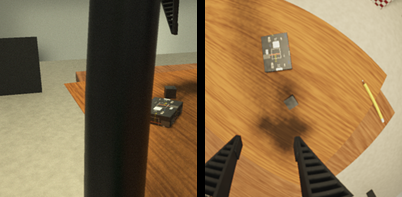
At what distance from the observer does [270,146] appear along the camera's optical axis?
272 mm

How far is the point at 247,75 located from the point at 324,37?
0.192 meters

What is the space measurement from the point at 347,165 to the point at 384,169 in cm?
212.6

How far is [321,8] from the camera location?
102.7 cm

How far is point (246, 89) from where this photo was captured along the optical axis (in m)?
0.243

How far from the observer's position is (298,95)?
0.254m

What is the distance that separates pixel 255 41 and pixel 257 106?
148 millimetres

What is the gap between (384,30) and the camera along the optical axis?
1116 millimetres

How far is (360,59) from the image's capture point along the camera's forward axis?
9.88 inches

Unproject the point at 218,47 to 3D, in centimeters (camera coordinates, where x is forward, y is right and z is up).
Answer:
(21.8, -20.5, 12.8)

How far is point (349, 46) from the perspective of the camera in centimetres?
24.3

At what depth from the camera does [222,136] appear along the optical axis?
0.852ft

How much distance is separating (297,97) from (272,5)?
22.8 centimetres

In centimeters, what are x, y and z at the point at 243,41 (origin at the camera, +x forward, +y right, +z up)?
(22.2, -13.4, 13.1)

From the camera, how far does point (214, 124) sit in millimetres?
252

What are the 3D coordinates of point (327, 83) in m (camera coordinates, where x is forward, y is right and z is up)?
(0.254, 0.053, 0.031)
